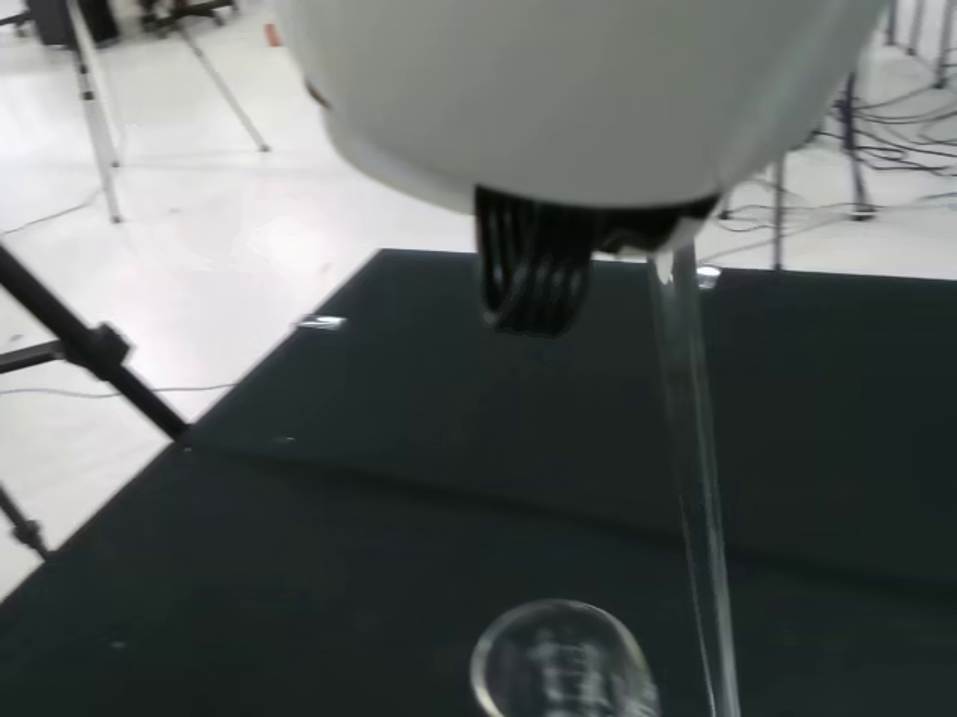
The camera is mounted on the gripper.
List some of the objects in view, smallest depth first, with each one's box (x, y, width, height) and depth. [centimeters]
1. black tripod: [0, 245, 188, 315]; 69.2 cm
2. black tripod: [836, 73, 40, 148]; 239.9 cm

